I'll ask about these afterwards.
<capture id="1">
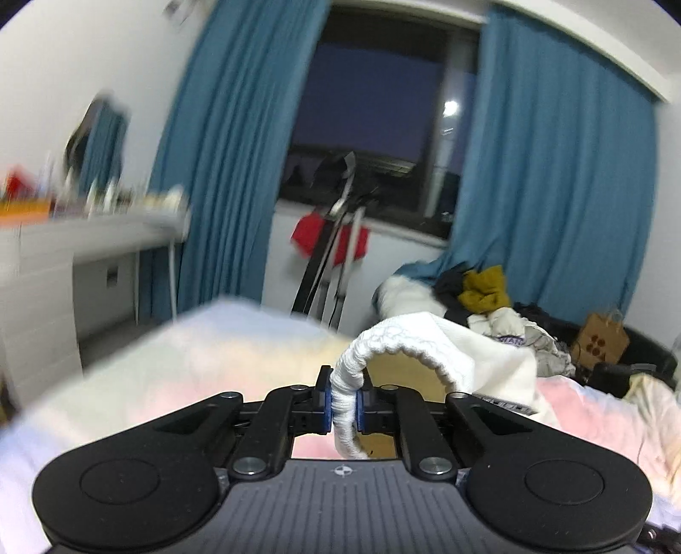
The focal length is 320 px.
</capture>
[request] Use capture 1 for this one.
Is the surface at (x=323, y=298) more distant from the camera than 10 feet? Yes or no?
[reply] no
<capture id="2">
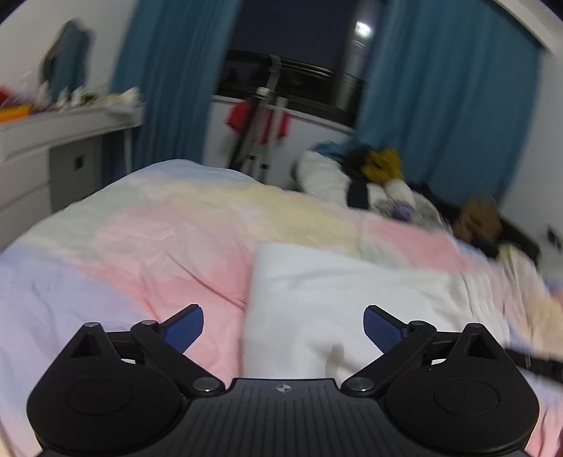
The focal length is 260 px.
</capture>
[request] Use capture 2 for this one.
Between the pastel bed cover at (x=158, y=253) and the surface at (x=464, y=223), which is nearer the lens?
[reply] the pastel bed cover at (x=158, y=253)
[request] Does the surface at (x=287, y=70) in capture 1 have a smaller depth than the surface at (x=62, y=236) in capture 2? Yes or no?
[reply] no
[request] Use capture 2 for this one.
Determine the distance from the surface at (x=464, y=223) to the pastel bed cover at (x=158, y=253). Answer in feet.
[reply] 6.1 feet
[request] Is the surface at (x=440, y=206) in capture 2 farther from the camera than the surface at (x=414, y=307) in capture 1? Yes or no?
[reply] yes
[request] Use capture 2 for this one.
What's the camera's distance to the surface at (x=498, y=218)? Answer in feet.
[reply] 4.5 feet
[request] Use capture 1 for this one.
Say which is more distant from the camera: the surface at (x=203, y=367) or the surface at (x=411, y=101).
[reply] the surface at (x=411, y=101)
